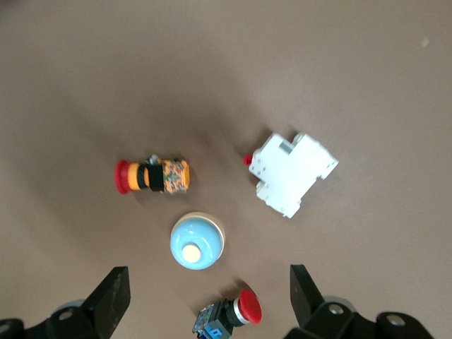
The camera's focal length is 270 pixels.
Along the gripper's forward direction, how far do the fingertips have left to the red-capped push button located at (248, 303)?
5.3 in
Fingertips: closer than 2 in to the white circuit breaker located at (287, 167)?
No
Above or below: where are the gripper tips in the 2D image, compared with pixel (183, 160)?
Below
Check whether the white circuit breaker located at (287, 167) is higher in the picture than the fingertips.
Yes
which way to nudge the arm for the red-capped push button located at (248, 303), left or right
Right
